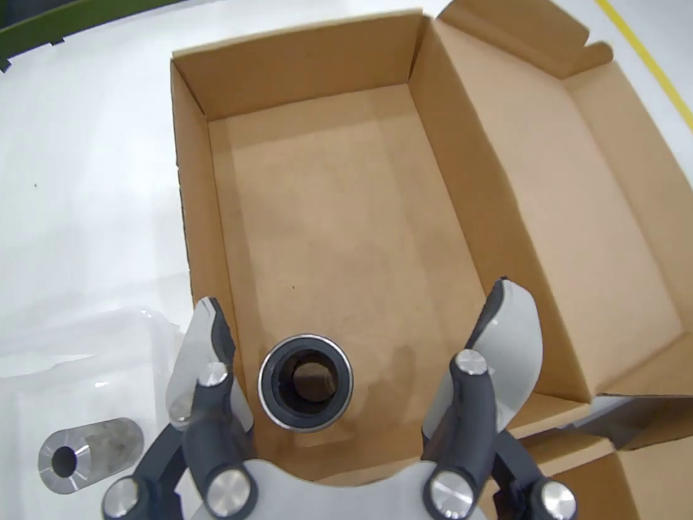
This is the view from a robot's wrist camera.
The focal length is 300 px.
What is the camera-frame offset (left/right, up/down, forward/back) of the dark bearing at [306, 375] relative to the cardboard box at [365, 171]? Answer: left: 0.045 m, down: 0.167 m, back: 0.047 m
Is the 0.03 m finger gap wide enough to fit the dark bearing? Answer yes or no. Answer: no
